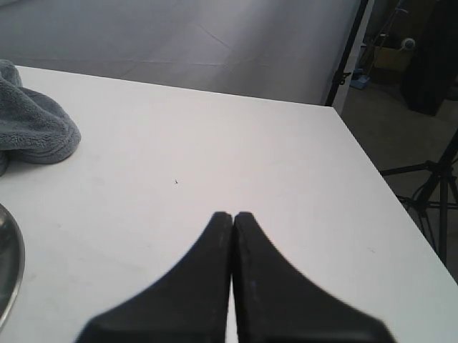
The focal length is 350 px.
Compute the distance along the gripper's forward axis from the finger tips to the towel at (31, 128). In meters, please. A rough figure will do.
around 0.29 meters
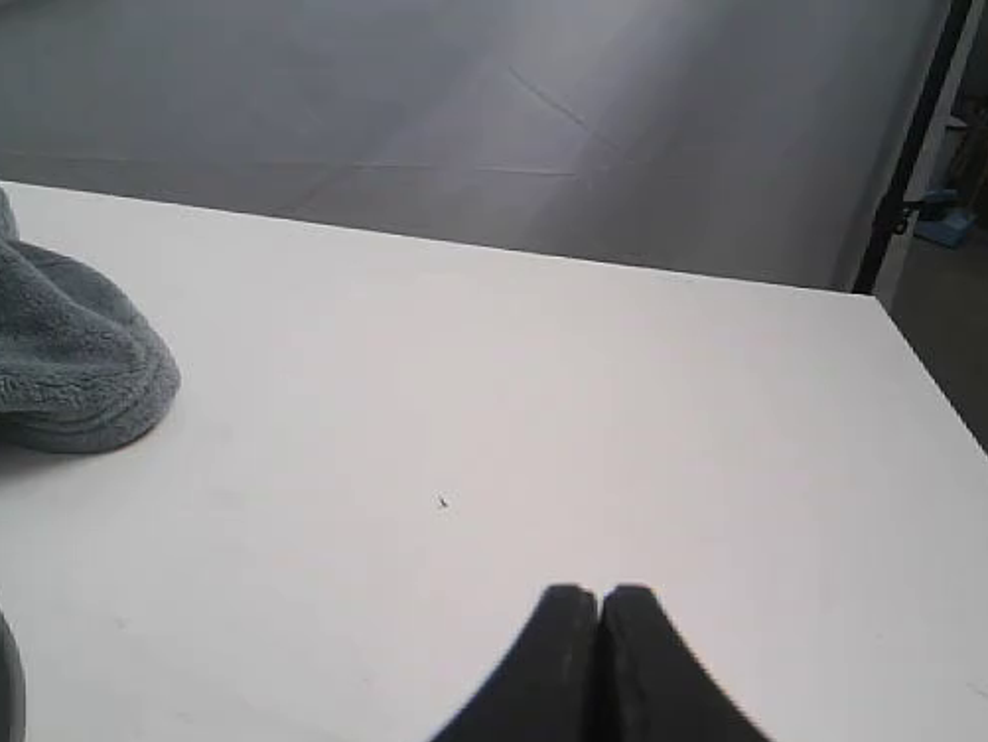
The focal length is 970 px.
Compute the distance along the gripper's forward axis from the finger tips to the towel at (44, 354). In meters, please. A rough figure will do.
around 0.29 meters
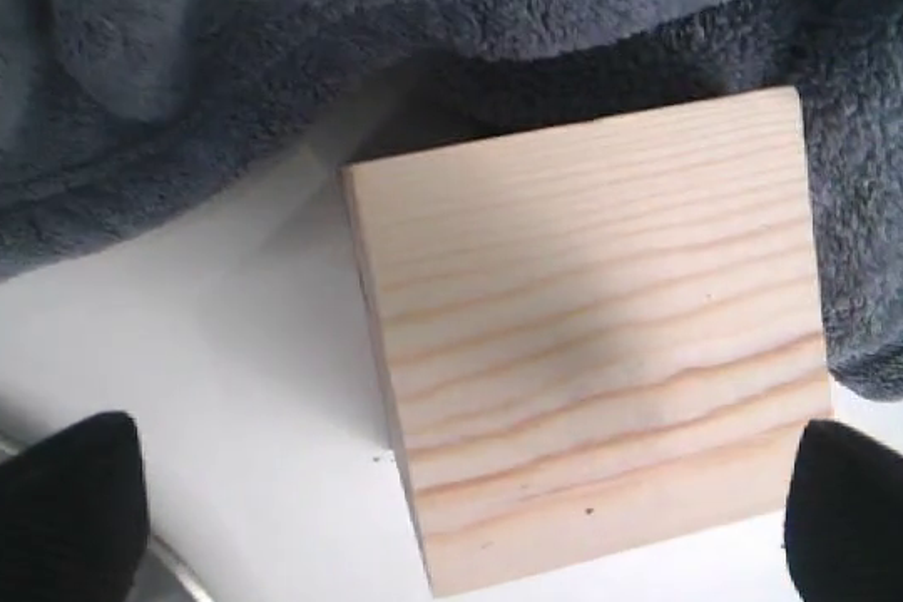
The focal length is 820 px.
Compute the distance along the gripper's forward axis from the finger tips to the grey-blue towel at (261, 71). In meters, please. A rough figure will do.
around 0.08 meters
